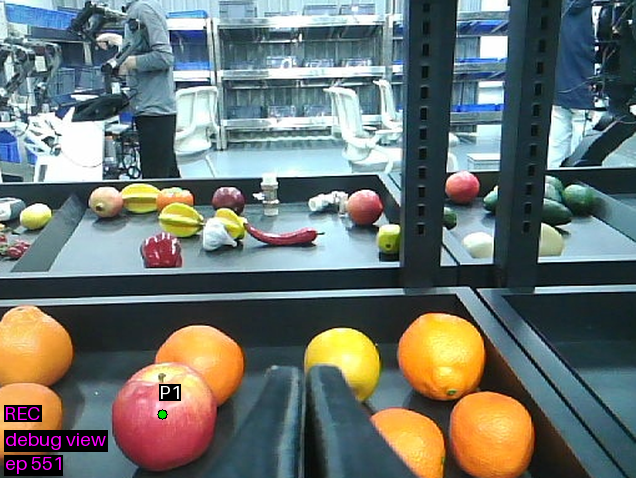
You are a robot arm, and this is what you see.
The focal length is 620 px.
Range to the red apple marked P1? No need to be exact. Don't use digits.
Fifty-five centimetres.

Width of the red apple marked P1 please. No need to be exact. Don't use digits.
Nine centimetres.

